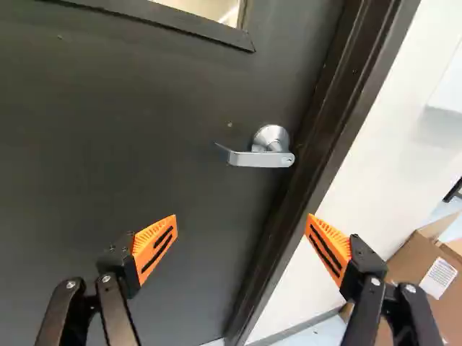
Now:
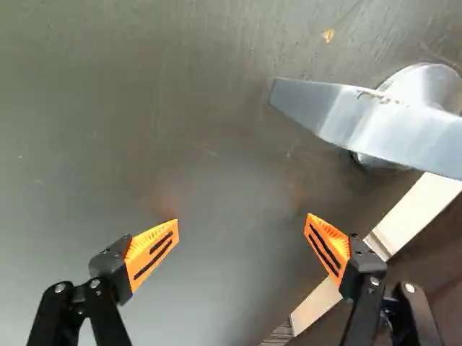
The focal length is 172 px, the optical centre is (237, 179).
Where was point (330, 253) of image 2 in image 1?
on the gripper
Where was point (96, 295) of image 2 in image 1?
on the gripper
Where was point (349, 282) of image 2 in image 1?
on the gripper
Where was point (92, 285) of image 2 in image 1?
on the gripper
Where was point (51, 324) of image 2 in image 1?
on the gripper
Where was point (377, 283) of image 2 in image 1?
on the gripper
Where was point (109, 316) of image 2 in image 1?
on the gripper
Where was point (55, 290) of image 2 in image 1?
on the gripper
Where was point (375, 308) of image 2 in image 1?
on the gripper
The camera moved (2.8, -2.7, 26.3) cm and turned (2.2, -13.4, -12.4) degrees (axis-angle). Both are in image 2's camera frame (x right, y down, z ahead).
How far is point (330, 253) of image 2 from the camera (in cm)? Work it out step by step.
In image 1: it moves with the camera, so can't triangulate
Depth ≈ 13.4 cm
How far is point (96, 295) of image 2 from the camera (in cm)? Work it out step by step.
In image 1: it moves with the camera, so can't triangulate
Depth ≈ 9.2 cm
